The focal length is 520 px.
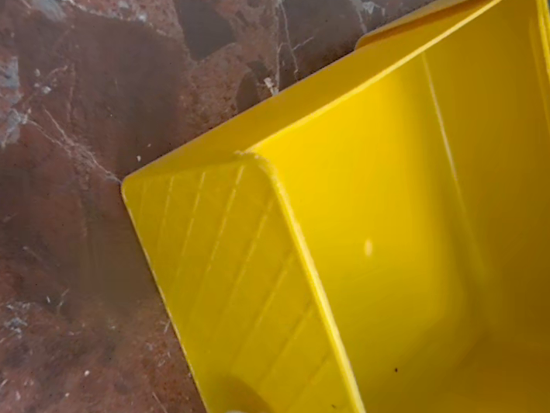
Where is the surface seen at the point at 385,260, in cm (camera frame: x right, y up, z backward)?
(4.8, -2.4, -27.4)

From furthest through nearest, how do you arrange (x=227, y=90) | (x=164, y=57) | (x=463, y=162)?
(x=463, y=162), (x=227, y=90), (x=164, y=57)

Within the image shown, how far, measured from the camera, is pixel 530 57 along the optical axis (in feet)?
0.809

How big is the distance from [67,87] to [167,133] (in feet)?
0.137

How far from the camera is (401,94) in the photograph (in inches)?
11.44

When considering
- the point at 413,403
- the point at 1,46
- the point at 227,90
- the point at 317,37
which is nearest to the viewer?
the point at 1,46

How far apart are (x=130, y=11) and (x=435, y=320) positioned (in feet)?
0.714

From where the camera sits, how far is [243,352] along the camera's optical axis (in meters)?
0.163

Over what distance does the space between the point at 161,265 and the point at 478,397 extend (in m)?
0.203

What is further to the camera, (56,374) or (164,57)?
(164,57)

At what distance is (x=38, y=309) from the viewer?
146 mm

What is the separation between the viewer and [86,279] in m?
0.159

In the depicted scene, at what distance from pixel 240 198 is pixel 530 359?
0.244 meters

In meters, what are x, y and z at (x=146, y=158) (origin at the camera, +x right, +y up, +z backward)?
(-0.046, 0.016, -0.179)

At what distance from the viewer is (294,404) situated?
0.515 ft

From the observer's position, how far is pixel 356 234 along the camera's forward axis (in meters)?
0.258

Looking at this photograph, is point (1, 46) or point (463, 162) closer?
point (1, 46)

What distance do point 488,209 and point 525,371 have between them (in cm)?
7.9

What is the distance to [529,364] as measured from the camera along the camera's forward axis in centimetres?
31.7

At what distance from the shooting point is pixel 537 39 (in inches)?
8.88

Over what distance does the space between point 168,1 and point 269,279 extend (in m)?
0.108

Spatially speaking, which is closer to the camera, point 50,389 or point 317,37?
point 50,389

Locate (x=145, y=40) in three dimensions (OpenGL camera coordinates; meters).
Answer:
(-0.046, 0.055, -0.181)
